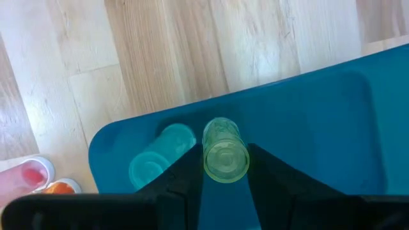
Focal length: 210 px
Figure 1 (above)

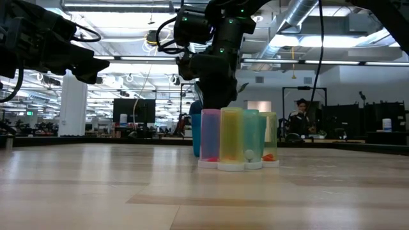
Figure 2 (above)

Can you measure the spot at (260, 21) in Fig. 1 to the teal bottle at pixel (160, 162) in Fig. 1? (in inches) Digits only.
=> 4.7
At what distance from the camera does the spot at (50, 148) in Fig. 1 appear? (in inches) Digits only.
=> 6.8
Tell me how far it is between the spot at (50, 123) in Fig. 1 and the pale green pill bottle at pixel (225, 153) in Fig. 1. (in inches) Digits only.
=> 6.1
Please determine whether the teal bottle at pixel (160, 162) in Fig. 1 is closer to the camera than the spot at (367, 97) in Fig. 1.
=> yes
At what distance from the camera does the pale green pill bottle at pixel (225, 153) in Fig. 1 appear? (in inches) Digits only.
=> 3.8
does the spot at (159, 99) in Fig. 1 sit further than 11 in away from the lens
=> no
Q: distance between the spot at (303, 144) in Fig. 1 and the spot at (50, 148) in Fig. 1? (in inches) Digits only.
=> 8.1
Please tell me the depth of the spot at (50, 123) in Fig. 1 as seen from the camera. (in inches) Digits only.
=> 6.6
